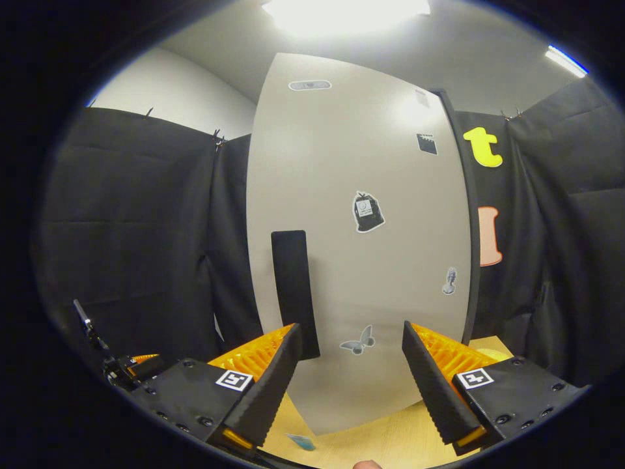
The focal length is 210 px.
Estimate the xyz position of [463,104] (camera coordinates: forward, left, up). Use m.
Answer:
(0.695, -0.783, 0.851)

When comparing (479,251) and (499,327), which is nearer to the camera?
(479,251)

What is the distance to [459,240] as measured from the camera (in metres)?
0.273

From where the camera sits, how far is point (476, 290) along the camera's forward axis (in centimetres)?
27.0

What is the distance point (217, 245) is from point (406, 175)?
681mm

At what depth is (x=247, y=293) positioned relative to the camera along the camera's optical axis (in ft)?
2.220

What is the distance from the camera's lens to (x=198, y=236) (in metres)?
0.713

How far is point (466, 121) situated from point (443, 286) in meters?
1.031

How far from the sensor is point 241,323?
2.196ft

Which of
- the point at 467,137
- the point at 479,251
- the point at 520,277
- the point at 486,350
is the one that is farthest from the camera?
the point at 467,137

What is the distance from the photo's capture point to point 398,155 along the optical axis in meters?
0.264

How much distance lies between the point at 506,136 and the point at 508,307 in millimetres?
992

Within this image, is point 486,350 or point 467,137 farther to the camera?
point 467,137

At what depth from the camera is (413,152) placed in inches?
10.54

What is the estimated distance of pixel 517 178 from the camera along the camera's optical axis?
576 mm

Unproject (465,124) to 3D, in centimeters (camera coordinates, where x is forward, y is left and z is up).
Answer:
(68.9, -72.7, 65.1)

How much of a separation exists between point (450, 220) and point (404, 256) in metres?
0.108

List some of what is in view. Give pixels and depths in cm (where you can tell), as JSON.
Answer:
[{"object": "table", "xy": [381, 443]}, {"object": "black handle", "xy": [293, 286]}, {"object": "small blue scrap", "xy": [303, 441]}, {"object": "door", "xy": [402, 278], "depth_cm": 25.8}]
